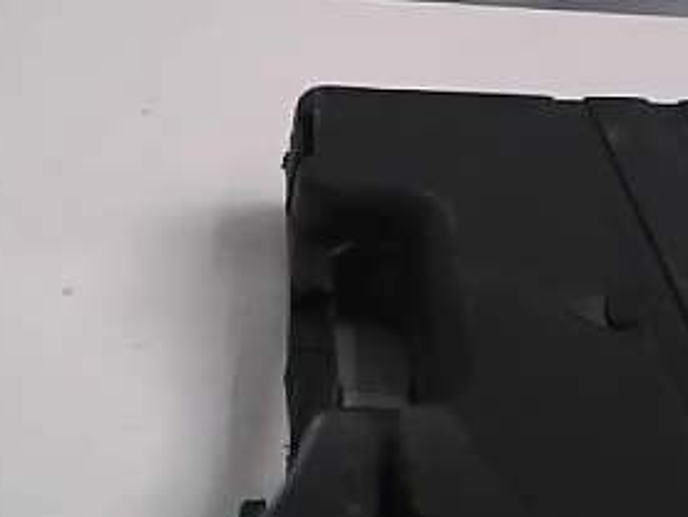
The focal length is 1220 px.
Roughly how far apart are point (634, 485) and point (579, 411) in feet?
0.088

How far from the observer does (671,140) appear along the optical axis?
44.1 cm

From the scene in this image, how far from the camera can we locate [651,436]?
0.308 metres

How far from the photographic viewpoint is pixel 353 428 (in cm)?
11.2

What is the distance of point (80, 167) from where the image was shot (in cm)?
50.4

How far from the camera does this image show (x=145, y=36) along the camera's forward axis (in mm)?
611

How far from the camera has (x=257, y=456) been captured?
374mm

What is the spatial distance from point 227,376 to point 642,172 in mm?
157

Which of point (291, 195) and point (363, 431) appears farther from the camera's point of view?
point (291, 195)

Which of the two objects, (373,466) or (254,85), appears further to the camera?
(254,85)

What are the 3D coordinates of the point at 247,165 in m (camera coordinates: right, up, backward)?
(-0.041, 0.039, -0.513)

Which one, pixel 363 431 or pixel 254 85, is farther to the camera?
pixel 254 85

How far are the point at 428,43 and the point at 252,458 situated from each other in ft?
1.024

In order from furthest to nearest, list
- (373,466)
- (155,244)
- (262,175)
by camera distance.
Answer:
1. (262,175)
2. (155,244)
3. (373,466)

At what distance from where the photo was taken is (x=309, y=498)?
97mm

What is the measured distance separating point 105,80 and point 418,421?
1.573 ft

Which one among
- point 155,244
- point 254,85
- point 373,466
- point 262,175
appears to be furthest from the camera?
point 254,85

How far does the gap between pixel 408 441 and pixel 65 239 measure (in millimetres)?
371

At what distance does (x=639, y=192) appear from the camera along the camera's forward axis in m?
0.407

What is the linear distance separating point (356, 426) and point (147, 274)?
0.341 meters

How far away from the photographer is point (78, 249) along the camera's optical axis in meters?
0.456

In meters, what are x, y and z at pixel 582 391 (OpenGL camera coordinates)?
(0.063, -0.035, -0.320)

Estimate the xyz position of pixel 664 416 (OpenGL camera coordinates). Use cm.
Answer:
(8.2, -4.1, -31.4)
